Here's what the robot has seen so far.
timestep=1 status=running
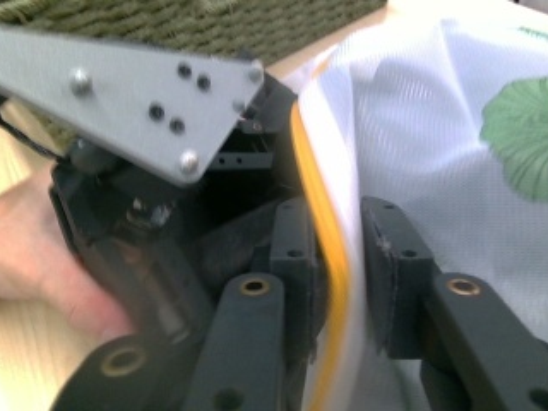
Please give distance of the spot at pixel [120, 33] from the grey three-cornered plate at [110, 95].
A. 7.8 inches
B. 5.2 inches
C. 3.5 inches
A
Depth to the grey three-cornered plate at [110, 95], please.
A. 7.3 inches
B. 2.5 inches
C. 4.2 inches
C
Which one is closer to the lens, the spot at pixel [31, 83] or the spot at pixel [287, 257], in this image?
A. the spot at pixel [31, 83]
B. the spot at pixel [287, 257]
B
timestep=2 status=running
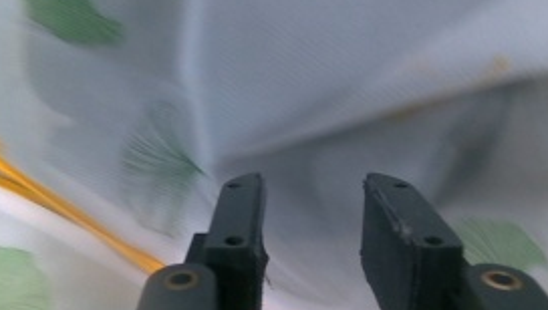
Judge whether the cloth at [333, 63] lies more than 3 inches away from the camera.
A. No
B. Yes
B
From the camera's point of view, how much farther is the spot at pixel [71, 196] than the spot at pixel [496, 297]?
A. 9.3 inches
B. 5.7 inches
B
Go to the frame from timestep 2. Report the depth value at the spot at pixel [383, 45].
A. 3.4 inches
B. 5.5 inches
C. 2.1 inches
B
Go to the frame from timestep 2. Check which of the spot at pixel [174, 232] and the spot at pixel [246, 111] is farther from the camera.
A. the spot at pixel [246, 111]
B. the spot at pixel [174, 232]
B
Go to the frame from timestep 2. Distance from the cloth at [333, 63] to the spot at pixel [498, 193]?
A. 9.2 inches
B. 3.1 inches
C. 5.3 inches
B
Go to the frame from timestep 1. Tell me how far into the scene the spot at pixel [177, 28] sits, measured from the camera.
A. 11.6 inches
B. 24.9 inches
A
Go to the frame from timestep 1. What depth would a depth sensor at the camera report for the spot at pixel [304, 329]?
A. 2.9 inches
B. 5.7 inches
A
